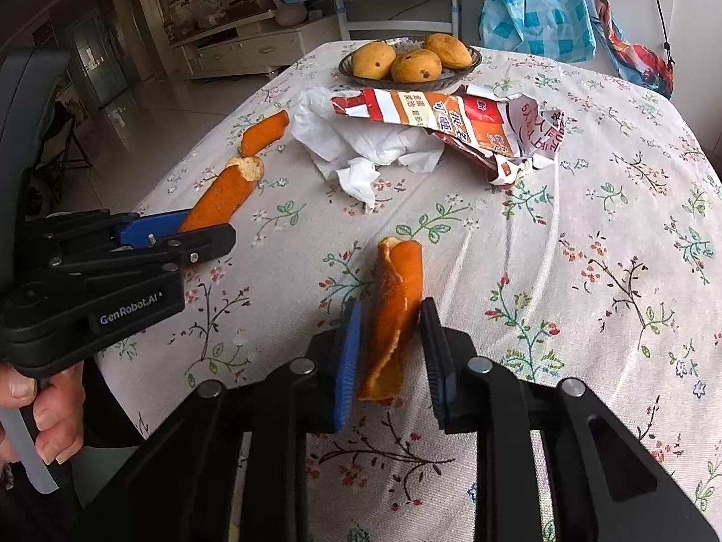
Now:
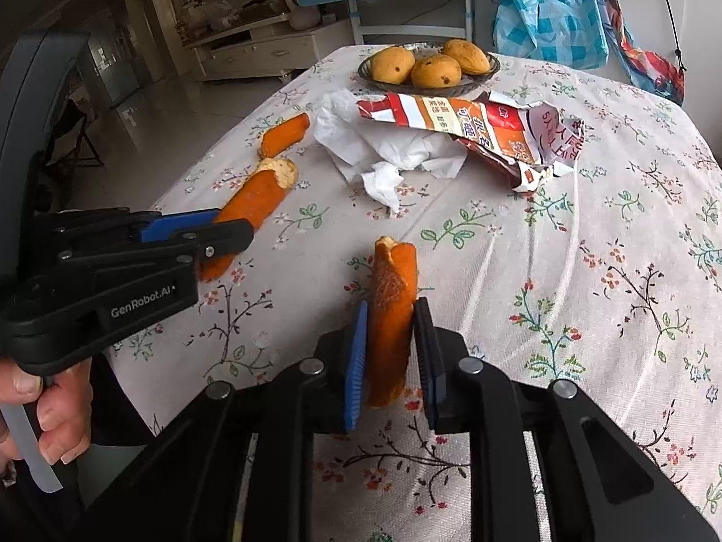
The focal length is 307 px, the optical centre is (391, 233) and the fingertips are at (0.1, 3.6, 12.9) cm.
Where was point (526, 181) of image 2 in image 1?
[503, 173]
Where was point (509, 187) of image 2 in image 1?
[487, 181]
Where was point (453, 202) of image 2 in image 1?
[429, 196]
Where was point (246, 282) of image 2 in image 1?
[224, 280]
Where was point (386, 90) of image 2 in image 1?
[365, 86]
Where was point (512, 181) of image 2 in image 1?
[489, 174]
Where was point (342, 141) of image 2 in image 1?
[319, 137]
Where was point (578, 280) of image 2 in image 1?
[557, 274]
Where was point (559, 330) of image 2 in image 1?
[536, 325]
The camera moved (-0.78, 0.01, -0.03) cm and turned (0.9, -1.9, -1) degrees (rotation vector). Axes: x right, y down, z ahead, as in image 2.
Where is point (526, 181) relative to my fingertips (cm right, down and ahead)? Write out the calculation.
Same point in image 1: (503, 173)
Lens distortion: too large to triangulate
Estimated depth ≈ 15.6 cm
Right of the camera ≈ 7.5 cm
Down from the camera ≈ -2.9 cm
From the fingertips = (right, down, depth) - fingertips = (7.5, -2.9, 15.6) - (0.1, 3.6, 12.9) = (7.4, -6.5, 2.7) cm
Between the fingers? no
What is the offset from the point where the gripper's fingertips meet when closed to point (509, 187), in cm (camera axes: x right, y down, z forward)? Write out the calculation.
Same point in image 1: (487, 181)
Lens distortion: too large to triangulate
Estimated depth ≈ 17.8 cm
Right of the camera ≈ 7.3 cm
Down from the camera ≈ -2.8 cm
From the fingertips = (right, down, depth) - fingertips = (7.3, -2.8, 17.8) - (0.1, 3.6, 12.9) = (7.2, -6.4, 4.9) cm
Between the fingers? no
